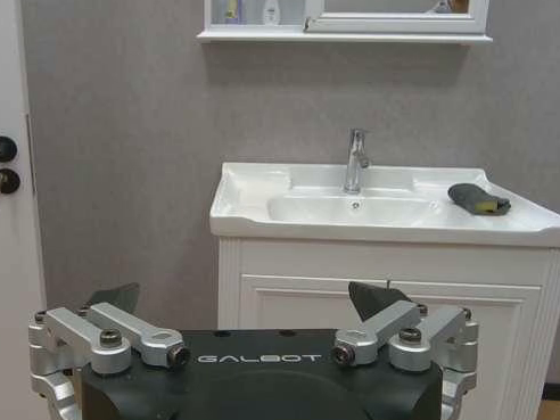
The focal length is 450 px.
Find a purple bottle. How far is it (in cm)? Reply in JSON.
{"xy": [233, 14], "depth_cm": 124.6}
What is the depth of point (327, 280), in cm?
100.8
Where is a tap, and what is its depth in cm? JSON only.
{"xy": [360, 162], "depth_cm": 127.7}
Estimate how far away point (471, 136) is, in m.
1.368
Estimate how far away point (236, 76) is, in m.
1.366
